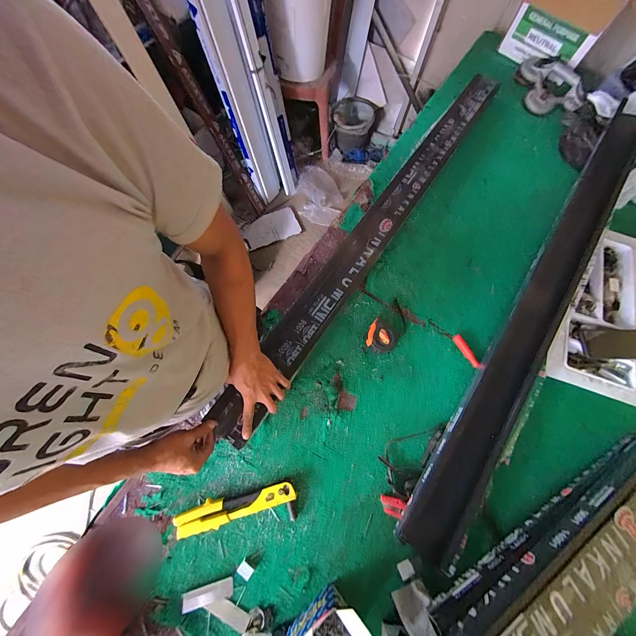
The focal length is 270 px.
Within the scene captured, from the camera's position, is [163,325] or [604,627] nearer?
[163,325]

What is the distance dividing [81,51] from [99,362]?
0.204 metres

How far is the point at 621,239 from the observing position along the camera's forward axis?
0.774 metres

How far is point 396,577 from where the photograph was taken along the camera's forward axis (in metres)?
0.550

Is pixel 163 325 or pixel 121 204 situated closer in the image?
pixel 121 204

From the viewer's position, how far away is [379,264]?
2.473 ft

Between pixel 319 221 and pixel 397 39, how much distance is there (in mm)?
894

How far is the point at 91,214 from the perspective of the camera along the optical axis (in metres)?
0.179

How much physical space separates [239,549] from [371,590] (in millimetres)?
281

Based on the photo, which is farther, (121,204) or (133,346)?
(133,346)

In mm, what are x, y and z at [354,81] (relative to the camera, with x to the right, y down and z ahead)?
(197, -1266, 1435)

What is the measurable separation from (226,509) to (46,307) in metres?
0.563

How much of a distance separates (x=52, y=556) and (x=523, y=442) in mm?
1704

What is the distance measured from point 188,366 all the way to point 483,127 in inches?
48.08

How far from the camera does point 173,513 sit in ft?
1.848

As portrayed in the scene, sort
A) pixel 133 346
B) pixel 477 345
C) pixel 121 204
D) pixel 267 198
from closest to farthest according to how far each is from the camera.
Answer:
pixel 121 204, pixel 133 346, pixel 477 345, pixel 267 198

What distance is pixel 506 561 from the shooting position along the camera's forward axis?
19.73 inches

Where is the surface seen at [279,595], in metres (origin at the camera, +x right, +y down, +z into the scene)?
(-0.078, 0.556, 0.536)

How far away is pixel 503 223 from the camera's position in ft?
2.803

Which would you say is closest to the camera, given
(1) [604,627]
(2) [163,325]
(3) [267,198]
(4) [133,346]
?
(4) [133,346]

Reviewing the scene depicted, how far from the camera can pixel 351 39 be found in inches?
50.12

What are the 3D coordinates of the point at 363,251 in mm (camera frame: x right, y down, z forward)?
(122, -178, 713)

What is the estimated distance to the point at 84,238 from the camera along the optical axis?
0.580 feet
